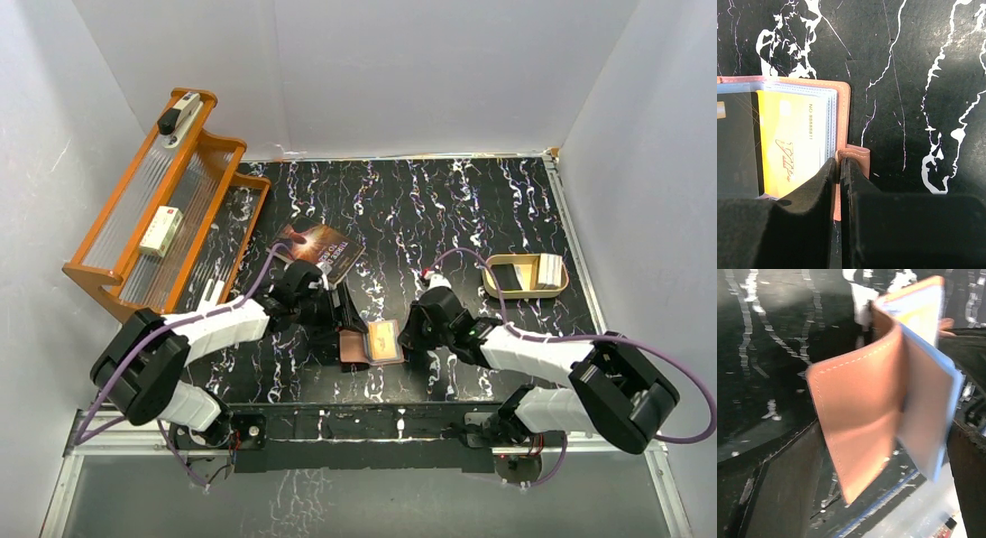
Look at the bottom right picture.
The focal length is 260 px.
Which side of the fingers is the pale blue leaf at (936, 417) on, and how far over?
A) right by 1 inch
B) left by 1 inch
A) right by 1 inch

